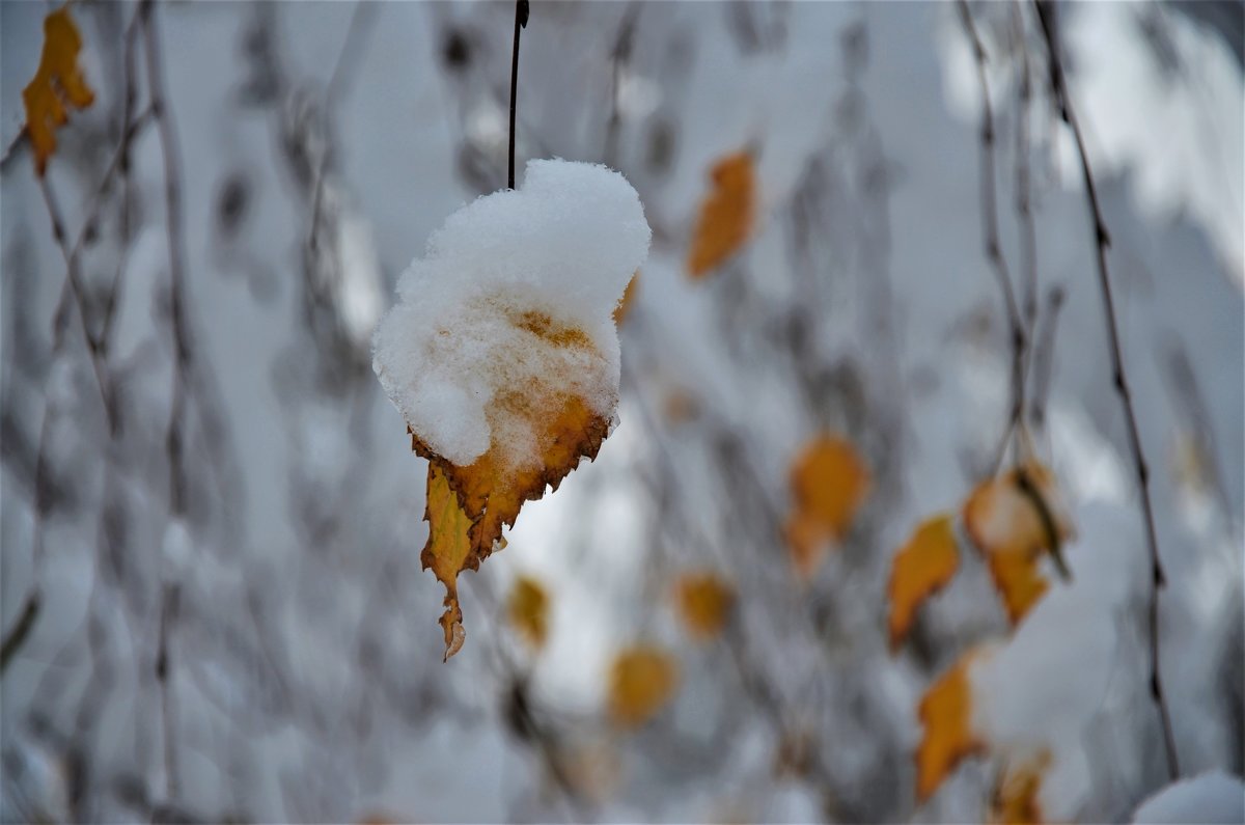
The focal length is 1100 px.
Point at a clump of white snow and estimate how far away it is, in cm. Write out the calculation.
Pixel: (512, 309)
Edges: (417, 434), (618, 174)
Apparent span = √((618 − 417)² + (434 − 174)²) = 329 px
True span ≈ 3.8 cm
Depth = focal length × true span / apparent span = 1100 × 3.8 / 329 = 12.7 cm
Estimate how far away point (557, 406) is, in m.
0.12
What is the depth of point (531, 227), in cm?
13.1
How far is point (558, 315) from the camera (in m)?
0.13
